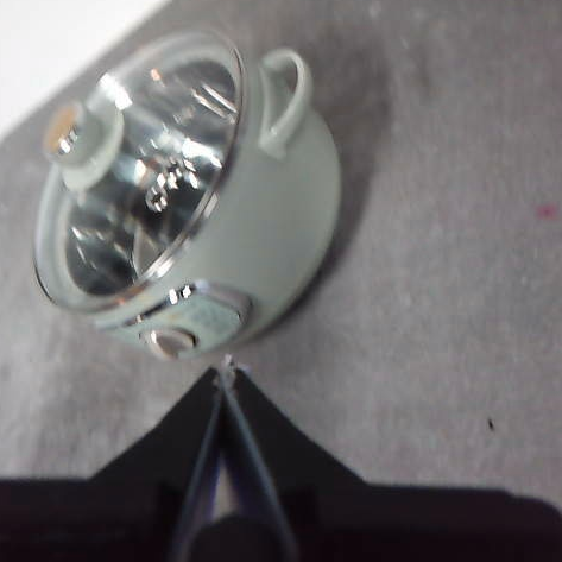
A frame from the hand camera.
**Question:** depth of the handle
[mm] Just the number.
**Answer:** 335

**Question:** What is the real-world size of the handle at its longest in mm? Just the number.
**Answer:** 69

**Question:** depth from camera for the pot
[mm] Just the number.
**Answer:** 342

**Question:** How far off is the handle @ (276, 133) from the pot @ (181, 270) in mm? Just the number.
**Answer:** 105

